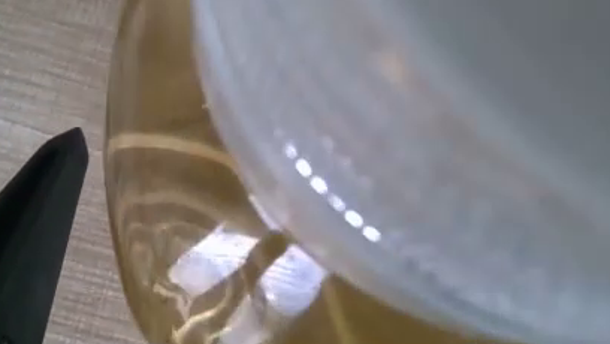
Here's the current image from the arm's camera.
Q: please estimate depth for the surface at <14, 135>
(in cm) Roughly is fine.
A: Estimated at 18 cm.
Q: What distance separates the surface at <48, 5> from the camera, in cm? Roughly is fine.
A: 19 cm.
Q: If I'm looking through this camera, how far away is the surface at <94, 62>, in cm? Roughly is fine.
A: The surface at <94, 62> sits about 19 cm away.
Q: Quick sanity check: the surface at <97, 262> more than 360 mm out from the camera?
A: Nope
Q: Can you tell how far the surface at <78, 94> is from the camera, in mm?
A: Depth: 189 mm.
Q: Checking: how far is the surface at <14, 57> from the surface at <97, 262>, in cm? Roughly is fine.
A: That's roughly 9 cm.
